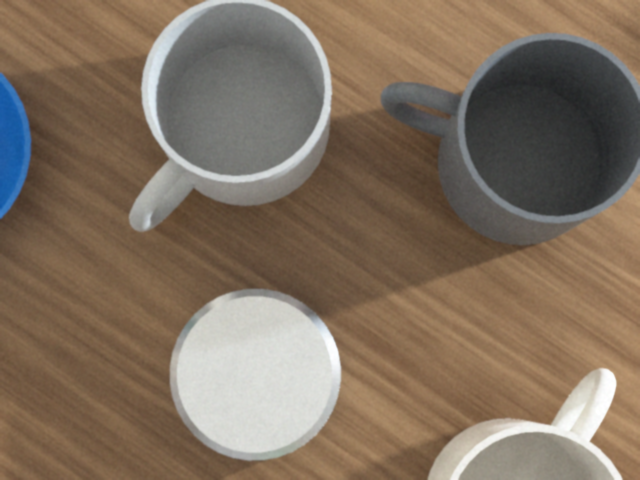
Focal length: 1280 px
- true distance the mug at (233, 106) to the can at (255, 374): 15 centimetres.
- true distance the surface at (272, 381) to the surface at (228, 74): 17 centimetres.
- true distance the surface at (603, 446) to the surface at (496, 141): 17 centimetres.
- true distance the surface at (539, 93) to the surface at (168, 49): 20 centimetres.
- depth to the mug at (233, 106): 68 centimetres.
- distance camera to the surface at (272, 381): 63 centimetres.
